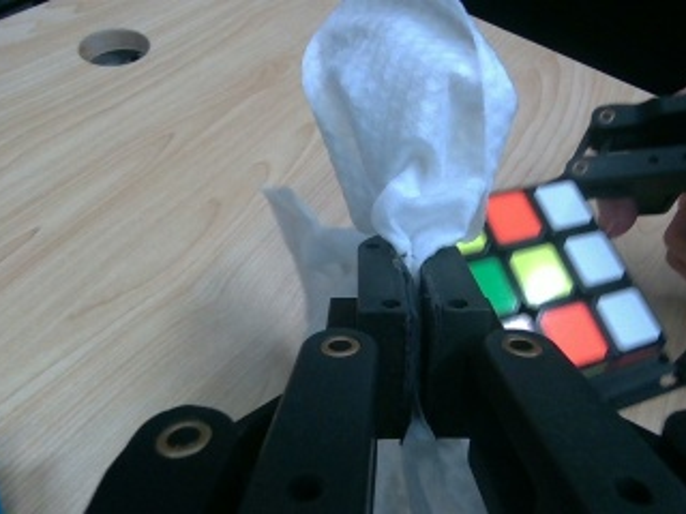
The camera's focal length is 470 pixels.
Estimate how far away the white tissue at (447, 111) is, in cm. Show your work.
Real size ≈ 4.5 cm
Edges: (331, 156), (514, 87)
Apparent size = √((514 - 331)² + (156 - 87)²) = 196 px
Distance = focal length · real size / apparent size = 470 · 4.5 / 196 = 10.8 cm
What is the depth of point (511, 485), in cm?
6.3
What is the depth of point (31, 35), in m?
0.343
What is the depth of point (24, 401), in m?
0.198
